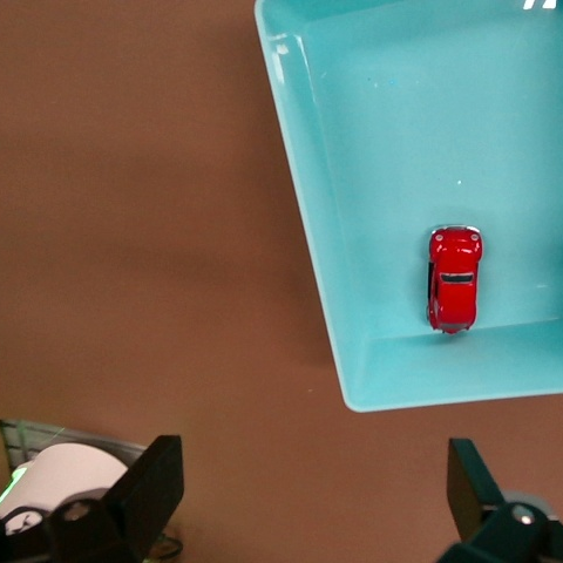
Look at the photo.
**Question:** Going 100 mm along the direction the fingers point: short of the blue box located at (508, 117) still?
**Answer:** Yes

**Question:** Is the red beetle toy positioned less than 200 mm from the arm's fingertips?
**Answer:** No

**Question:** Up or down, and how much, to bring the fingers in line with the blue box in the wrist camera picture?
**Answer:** 171 mm up

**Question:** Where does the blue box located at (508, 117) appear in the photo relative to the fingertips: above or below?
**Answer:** Above

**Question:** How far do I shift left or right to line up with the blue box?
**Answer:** 145 mm to the right

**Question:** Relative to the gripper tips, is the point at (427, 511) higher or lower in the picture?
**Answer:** Lower

